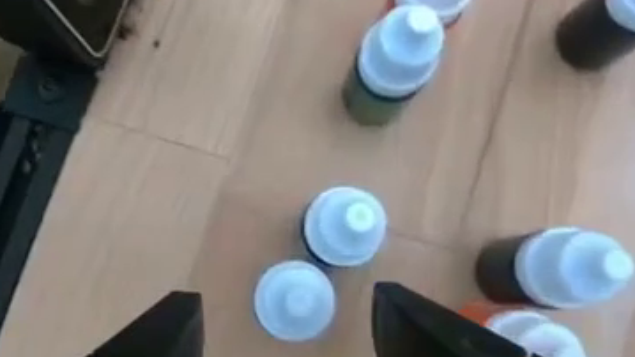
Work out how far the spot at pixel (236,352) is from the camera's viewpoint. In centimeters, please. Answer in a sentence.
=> The range from the camera to the spot at pixel (236,352) is 15.3 centimeters.
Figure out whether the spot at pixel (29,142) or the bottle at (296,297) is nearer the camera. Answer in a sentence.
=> Of the bottle at (296,297) and the spot at pixel (29,142), the camera is closer to the bottle at (296,297).
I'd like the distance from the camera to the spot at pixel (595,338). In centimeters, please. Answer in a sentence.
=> Seen from the camera, the spot at pixel (595,338) lies at a depth of 16.3 centimeters.
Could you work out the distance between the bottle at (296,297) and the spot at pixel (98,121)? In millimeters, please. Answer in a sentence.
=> The segment joining the bottle at (296,297) and the spot at pixel (98,121) has a length of 84 millimeters.
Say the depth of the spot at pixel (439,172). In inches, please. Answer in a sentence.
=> The z-distance from the camera to the spot at pixel (439,172) is 6.6 inches.
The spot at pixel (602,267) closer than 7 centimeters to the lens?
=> No
